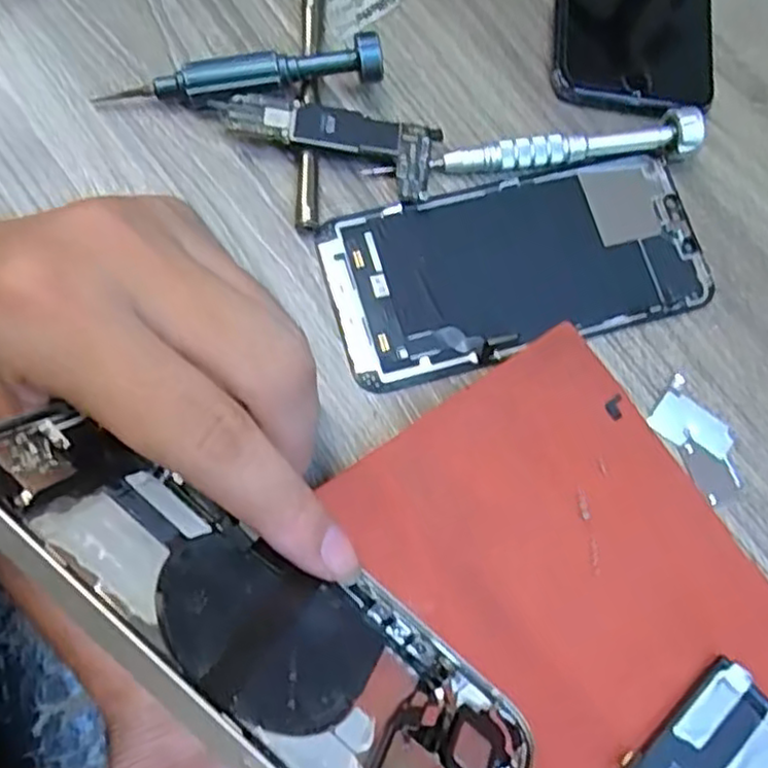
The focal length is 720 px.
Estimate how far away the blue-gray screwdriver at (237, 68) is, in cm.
26.4
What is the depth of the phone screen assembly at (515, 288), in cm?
27.0
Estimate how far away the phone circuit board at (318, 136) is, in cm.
26.3
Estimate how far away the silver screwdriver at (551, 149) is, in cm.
27.5
